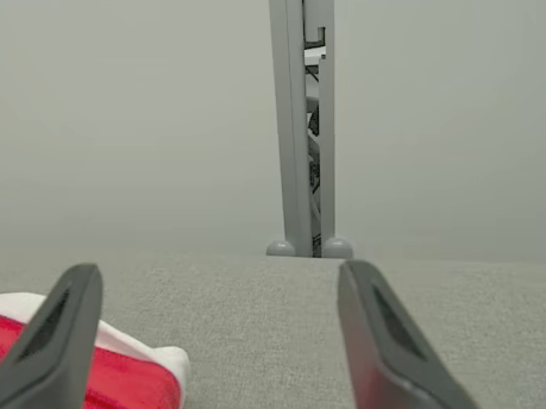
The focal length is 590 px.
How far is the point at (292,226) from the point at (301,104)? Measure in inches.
6.3 in.

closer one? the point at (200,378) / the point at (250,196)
The point at (200,378).

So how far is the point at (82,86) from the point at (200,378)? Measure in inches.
19.9 in.

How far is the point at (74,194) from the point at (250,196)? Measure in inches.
9.5 in.

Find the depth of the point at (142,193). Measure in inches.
30.0 in.

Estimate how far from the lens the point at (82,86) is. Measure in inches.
28.0 in.

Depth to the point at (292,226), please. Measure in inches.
30.0 in.

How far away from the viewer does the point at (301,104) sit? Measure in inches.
27.6 in.

